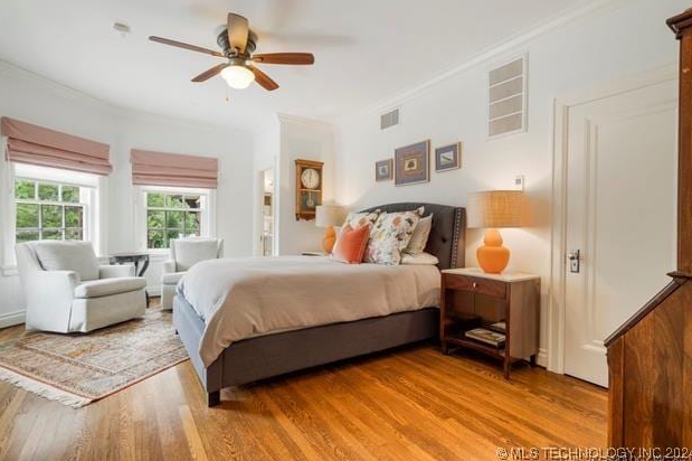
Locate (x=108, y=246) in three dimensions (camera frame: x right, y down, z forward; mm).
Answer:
(-3208, 219, 4514)

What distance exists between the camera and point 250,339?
2.10 metres

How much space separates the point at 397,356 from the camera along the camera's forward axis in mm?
2817

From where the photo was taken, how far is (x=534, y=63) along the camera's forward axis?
8.70 ft

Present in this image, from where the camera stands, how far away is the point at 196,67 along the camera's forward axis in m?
3.29

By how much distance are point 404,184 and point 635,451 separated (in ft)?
10.1

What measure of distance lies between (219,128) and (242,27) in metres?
3.35

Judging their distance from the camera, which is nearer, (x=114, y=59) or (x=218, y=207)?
(x=114, y=59)

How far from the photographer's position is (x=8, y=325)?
3441 mm

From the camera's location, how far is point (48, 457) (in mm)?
1519

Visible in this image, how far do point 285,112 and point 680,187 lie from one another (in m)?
4.25

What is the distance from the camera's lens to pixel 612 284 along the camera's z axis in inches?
88.3

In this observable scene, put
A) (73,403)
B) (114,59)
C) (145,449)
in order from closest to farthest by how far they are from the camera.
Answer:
1. (145,449)
2. (73,403)
3. (114,59)

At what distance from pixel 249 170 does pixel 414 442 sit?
4.92 metres

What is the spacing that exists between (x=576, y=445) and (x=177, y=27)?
3.71m

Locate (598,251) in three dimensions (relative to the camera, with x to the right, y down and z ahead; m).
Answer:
(1.71, 0.14, 2.30)

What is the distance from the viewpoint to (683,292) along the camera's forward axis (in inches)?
39.9

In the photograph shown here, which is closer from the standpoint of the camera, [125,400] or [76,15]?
[125,400]

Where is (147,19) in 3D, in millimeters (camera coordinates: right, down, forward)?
(-1502, -1590, 2508)

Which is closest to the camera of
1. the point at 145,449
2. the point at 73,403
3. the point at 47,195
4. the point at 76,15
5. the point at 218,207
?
the point at 145,449

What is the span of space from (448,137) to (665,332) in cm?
264

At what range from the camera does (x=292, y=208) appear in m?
4.74
